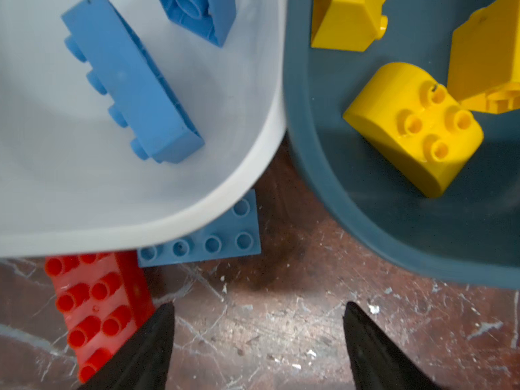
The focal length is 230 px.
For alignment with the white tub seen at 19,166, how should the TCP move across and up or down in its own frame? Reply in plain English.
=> Lining up the fingers on the white tub seen at 19,166 means moving them 0.121 metres to the left and 0.046 metres up.
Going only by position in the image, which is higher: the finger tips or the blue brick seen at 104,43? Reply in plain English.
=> In the image, the blue brick seen at 104,43 appears higher than the finger tips.
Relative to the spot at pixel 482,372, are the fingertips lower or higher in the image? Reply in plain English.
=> The fingertips are higher in the image.
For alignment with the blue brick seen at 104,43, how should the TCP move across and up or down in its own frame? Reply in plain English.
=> Lining up the fingers on the blue brick seen at 104,43 means moving them 0.060 metres to the left and 0.096 metres up.
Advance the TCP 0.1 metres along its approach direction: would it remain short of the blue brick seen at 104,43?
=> no
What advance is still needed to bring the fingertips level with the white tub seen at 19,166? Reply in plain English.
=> Looking down the gripper's axis, the fingertips are behind the white tub seen at 19,166 by 0.048 metres.
